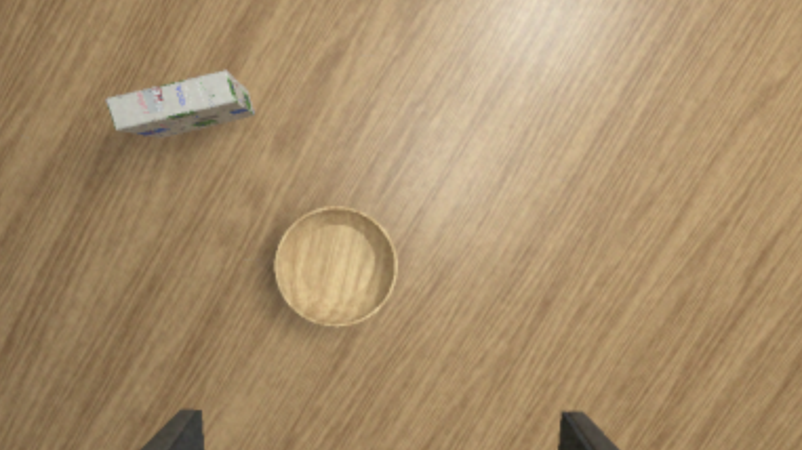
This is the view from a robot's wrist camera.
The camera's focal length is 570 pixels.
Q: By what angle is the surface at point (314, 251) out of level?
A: Roughly 1°
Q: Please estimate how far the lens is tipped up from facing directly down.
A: Roughly 9°
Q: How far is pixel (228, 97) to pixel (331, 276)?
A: Roughly 0.155 metres
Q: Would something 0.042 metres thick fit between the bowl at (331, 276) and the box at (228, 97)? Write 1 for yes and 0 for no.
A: 1
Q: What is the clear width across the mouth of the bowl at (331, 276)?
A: Roughly 0.083 metres
